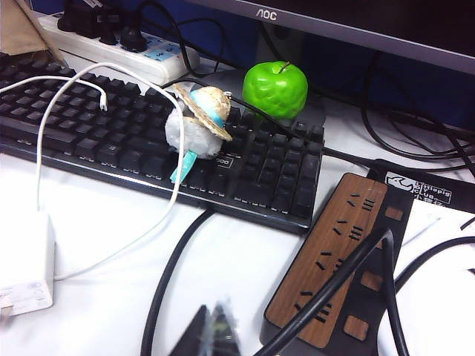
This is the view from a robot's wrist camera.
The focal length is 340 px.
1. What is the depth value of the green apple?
39 centimeters
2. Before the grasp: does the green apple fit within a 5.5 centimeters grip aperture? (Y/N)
N
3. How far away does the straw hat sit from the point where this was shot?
30 centimeters
